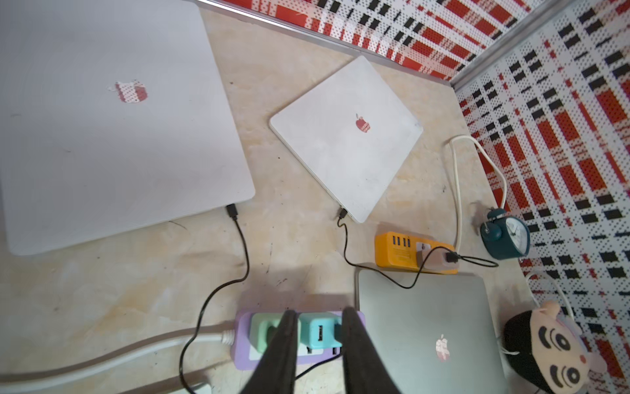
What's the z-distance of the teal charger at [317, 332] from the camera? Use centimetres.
21.4 centimetres
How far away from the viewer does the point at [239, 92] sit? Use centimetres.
34.3 centimetres
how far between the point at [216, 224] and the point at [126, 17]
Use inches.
11.0 inches
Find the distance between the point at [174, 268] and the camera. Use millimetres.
242 millimetres
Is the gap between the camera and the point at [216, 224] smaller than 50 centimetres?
yes
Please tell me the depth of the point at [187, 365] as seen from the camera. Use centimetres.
22.3 centimetres
